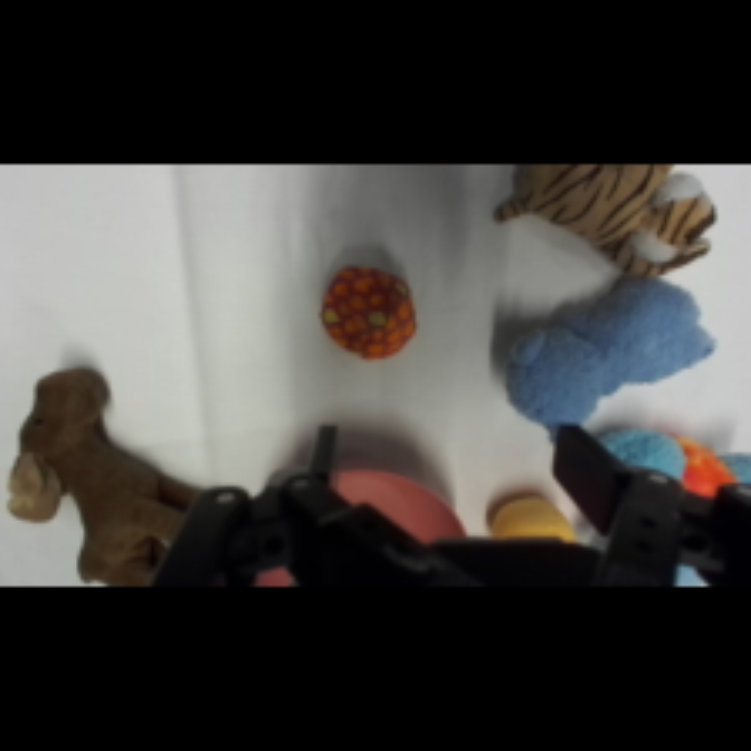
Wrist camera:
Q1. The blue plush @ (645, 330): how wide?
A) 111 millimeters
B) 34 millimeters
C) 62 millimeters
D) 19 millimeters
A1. C

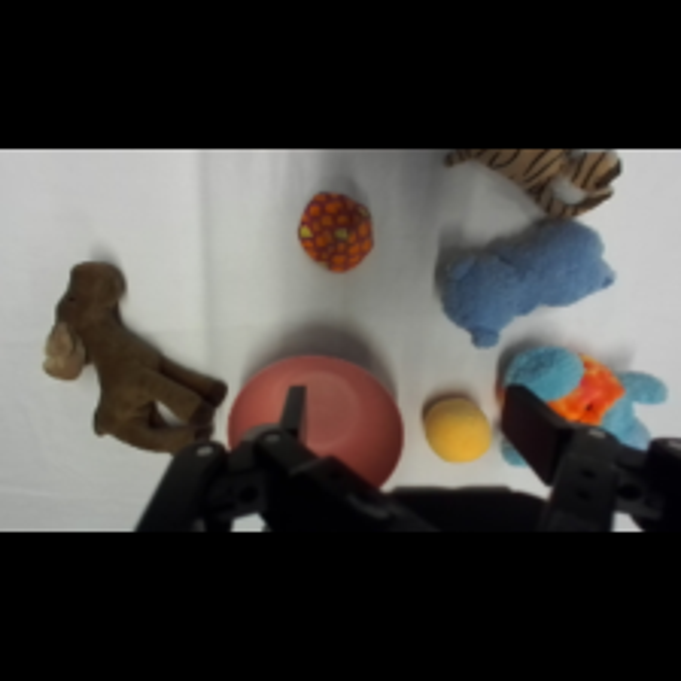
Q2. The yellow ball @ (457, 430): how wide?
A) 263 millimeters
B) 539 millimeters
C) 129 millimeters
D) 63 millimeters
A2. D

